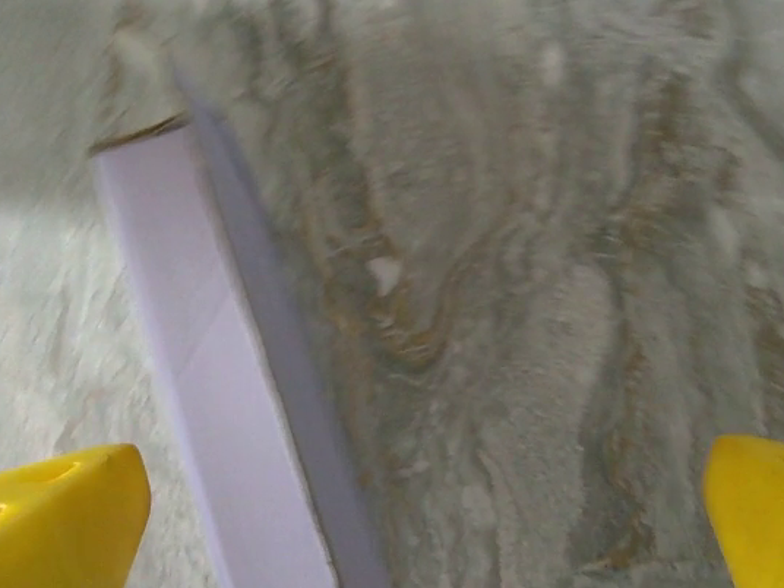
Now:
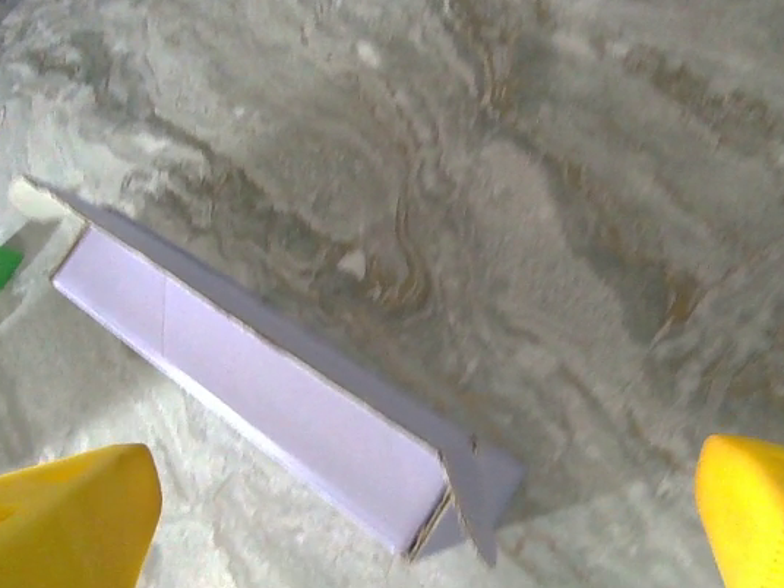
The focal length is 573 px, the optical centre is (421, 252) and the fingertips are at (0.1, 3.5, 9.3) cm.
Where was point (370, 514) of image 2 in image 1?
out of view
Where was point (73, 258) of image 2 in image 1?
[138, 145]
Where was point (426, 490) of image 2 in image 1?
out of view
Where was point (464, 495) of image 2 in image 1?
out of view
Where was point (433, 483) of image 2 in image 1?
out of view
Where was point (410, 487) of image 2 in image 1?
out of view
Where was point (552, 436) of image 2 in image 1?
[440, 585]
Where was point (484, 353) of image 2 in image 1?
[439, 463]
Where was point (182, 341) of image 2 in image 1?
[204, 378]
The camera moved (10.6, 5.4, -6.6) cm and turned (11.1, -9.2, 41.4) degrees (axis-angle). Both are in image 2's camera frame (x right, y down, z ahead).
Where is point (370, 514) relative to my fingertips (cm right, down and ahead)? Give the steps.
Same point in image 1: out of view, so can't triangulate
Estimated depth ≈ 17.6 cm
Right of the camera = (x - centre x) · depth / focal length = (370 - 421) · 17.6 / 573 = -1.6 cm
Down from the camera = (y - centre y) · depth / focal length = (514 - 252) · 17.6 / 573 = 8.0 cm
Offset = (right, down, depth) - fingertips = (-1.6, 8.0, 17.6) - (0.1, 3.5, 9.3) = (-1.7, 4.5, 8.3) cm
Would the fingertips close on that exact spot? no
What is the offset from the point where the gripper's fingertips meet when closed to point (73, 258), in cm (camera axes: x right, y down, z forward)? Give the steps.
Same point in image 1: (138, 145)
Lens distortion: small
Corrected for the turn = (138, 145) rotated by (-11.1, 9.2, -41.4) degrees = (273, 423)
Disparity in x = 273 - 73 = 200 px
Pixels from centre = 273 - 421 = -148 px
Depth = (focal length · move right - pixels from centre · move ahead) / disparity = (573 · 10.6 - (-148) · (-6.6)) / 200 = (6073.8 - 976.8) / 200 = 5097 / 200 = 25.5 cm
Right of the camera ≈ -15.7 cm
Down from the camera ≈ 0.3 cm
Offset = (right, down, depth) - fingertips = (-15.7, 0.3, 25.5) - (0.1, 3.5, 9.3) = (-15.8, -3.2, 16.2) cm
Would the fingertips close on that exact spot? no
